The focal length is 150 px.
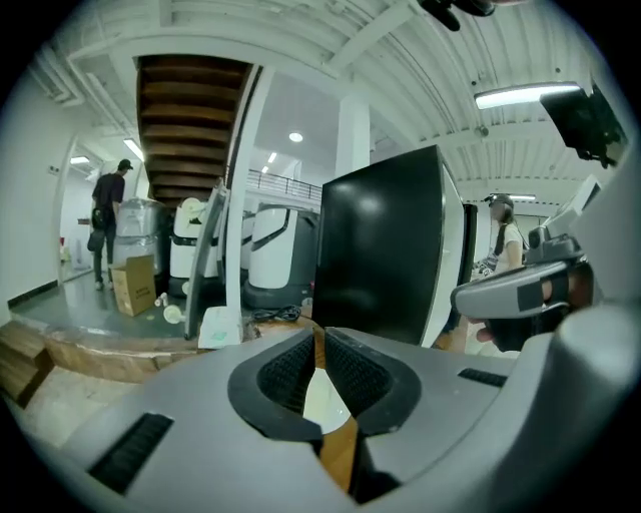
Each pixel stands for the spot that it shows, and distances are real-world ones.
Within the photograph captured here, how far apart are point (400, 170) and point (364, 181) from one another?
117 millimetres

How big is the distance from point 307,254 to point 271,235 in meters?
0.459

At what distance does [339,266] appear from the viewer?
499mm

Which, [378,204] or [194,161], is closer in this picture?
[378,204]

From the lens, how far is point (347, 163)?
1.520 m

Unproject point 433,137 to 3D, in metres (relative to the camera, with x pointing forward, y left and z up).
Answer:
(2.273, -2.307, 2.449)

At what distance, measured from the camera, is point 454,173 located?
336.5 centimetres

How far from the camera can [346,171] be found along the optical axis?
1527mm

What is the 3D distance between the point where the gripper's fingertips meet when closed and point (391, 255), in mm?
286

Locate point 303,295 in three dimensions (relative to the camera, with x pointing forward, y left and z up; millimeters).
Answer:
(1793, 226, -490)

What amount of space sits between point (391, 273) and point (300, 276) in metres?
1.481

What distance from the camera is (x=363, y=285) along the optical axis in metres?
0.413

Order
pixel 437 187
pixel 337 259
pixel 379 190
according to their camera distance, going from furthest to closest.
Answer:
pixel 337 259 → pixel 379 190 → pixel 437 187

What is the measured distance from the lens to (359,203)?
0.429m

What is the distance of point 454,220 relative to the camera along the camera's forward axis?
527mm

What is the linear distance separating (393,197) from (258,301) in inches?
65.09

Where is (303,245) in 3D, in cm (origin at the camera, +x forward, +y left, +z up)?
(170.1, 21.1, 9.9)

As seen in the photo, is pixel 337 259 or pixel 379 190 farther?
pixel 337 259

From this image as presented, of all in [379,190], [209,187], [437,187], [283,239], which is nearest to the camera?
[437,187]

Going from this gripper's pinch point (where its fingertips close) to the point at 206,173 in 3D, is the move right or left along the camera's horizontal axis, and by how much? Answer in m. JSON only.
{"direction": "left", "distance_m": 2.027}

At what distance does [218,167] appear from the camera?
2151 mm

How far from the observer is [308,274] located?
1784mm

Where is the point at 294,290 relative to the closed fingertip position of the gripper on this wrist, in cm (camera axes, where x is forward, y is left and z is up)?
(163.6, 33.4, -36.4)

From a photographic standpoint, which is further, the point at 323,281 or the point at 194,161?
the point at 194,161

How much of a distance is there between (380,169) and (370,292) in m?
0.330

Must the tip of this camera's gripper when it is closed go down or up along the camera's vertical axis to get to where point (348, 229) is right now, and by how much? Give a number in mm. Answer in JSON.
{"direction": "up", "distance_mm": 131}

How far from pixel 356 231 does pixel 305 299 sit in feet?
5.012
